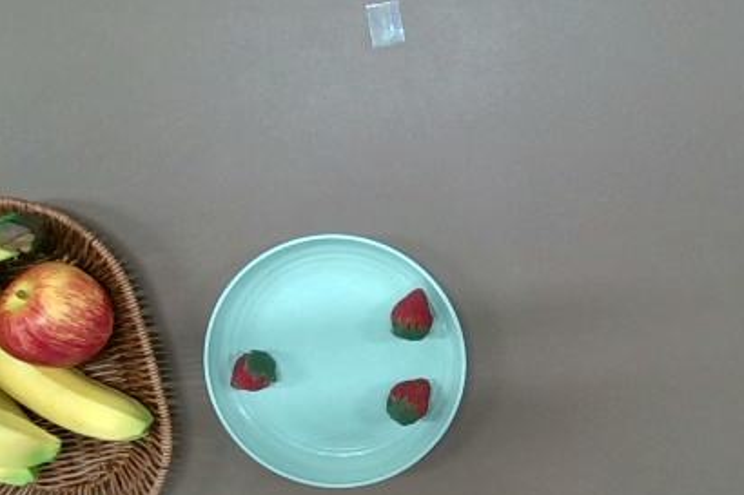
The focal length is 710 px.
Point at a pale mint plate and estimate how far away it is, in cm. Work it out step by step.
Location: (314, 301)
Edges: (205, 360), (465, 360)
Size in pixels = 465 − 205 = 260 px
Actual size ≈ 19.8 cm
Distance from the camera = focal length × actual size / size in pixels = 710 × 19.8 / 260 = 54.1 cm
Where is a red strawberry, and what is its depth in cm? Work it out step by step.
Location: (411, 316)
Edges: (411, 291), (411, 339)
Size in pixels = 339 − 291 = 48 px
Actual size ≈ 3.6 cm
Distance from the camera = focal length × actual size / size in pixels = 710 × 3.6 / 48 = 53.2 cm
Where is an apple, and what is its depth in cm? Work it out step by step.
Location: (51, 320)
Edges: (4, 291), (106, 342)
Size in pixels = √((106 − 4)² + (342 − 291)²) = 114 px
Actual size ≈ 7.5 cm
Distance from the camera = focal length × actual size / size in pixels = 710 × 7.5 / 114 = 46.7 cm
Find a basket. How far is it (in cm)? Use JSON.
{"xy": [100, 486], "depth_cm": 57.0}
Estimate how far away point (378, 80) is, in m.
0.518
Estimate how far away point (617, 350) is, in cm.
55.2
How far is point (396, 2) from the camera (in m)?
0.508
